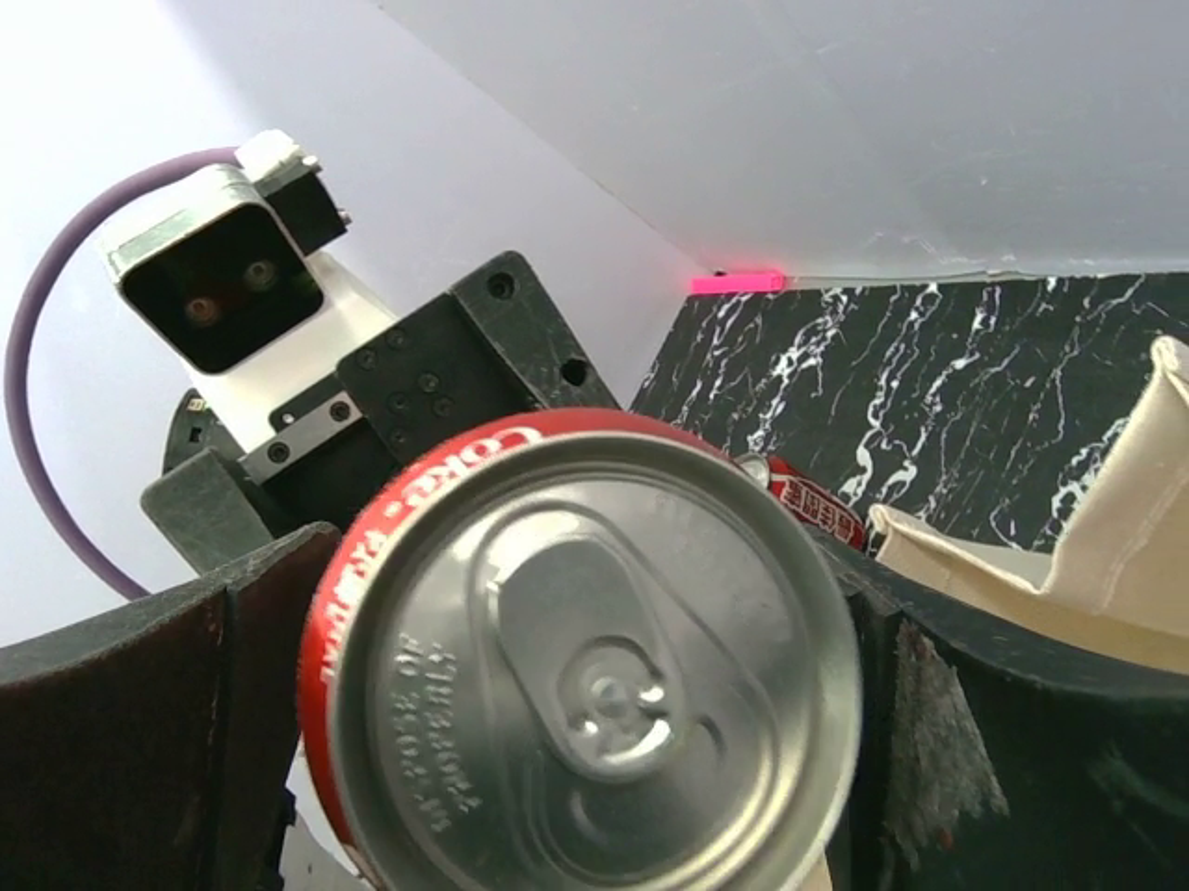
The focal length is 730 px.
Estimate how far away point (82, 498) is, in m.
0.685
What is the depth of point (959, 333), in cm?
59.3
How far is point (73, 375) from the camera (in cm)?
66.7
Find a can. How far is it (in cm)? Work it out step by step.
Pixel: (580, 678)
Endpoints: (303, 649), (855, 649)
Size in the image = 855 - 303 = 552 px
Actual size ≈ 6.8 cm
Distance = focal length · actual size / size in the image = 730 · 6.8 / 552 = 9.0 cm
